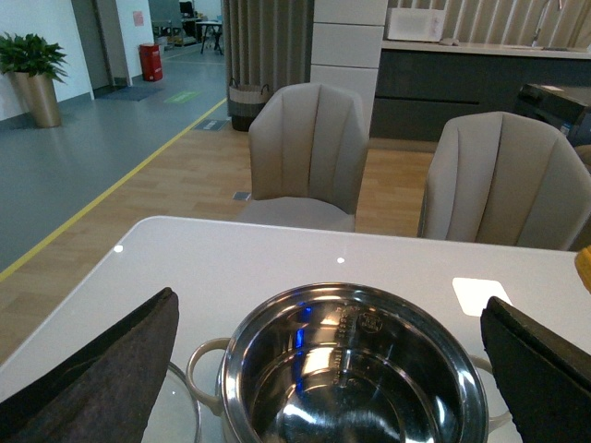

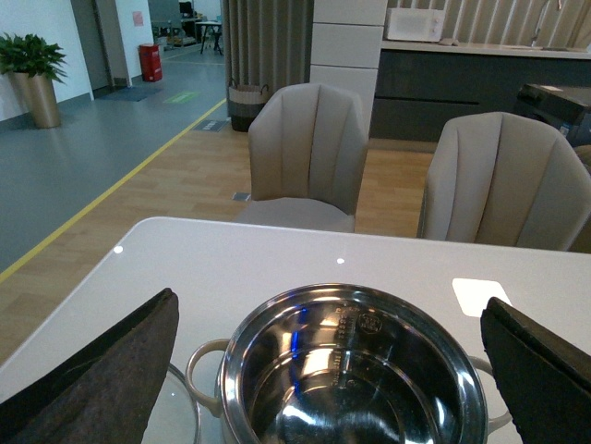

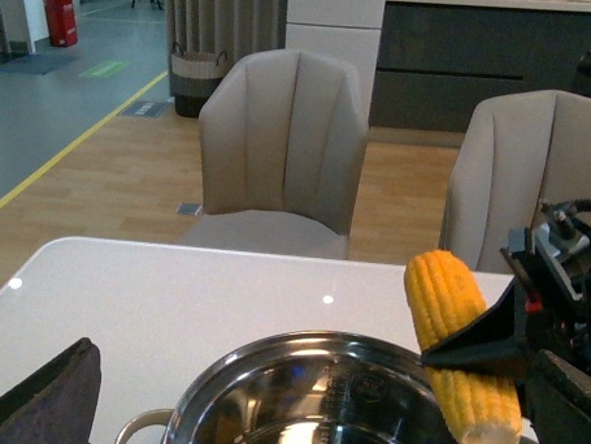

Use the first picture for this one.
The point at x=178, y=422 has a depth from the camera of 433mm.
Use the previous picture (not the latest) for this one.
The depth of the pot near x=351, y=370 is 434mm.
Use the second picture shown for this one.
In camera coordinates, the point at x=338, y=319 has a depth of 428mm.
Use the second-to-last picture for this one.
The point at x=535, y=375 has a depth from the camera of 80mm.
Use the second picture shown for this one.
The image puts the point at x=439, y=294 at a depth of 655mm.
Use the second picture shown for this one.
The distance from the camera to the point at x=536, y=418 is 81mm.
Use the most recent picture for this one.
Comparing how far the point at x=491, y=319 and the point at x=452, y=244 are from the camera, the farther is the point at x=452, y=244.
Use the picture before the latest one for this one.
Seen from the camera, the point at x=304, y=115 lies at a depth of 1456mm.
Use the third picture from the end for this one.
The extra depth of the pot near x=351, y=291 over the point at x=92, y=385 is 363mm.
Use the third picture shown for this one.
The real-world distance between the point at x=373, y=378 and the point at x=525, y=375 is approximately 165mm.
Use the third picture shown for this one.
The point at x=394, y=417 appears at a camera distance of 417mm.
